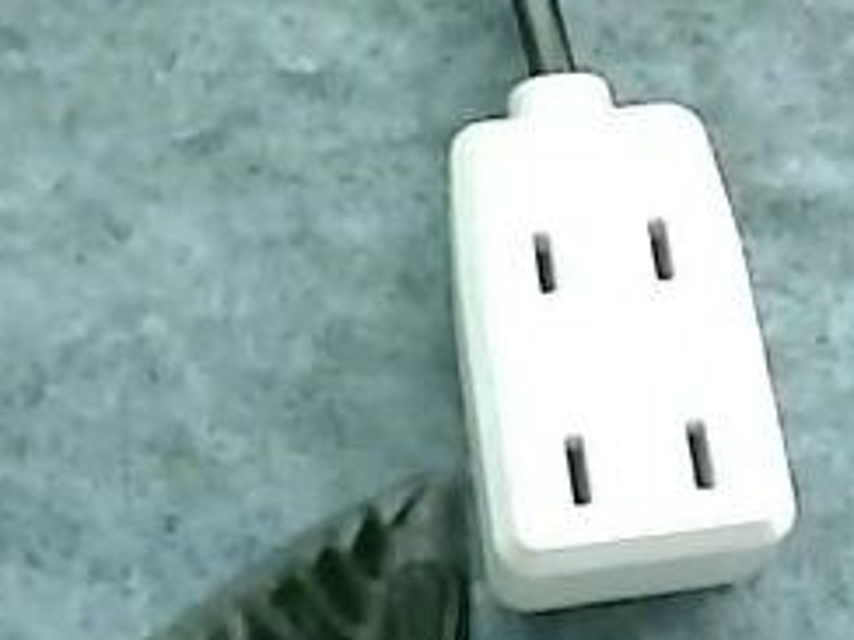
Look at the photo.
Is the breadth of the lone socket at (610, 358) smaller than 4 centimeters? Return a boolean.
true

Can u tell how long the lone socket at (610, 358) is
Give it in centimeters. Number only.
5.7

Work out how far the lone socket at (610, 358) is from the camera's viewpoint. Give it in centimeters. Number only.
15.6

